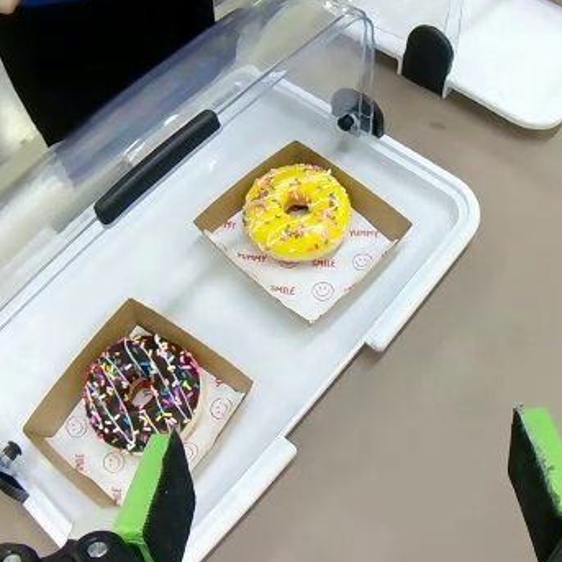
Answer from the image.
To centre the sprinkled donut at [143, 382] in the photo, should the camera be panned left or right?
left

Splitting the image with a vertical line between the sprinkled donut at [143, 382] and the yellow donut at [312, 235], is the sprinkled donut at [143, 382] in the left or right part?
left

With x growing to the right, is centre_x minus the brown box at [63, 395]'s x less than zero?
no

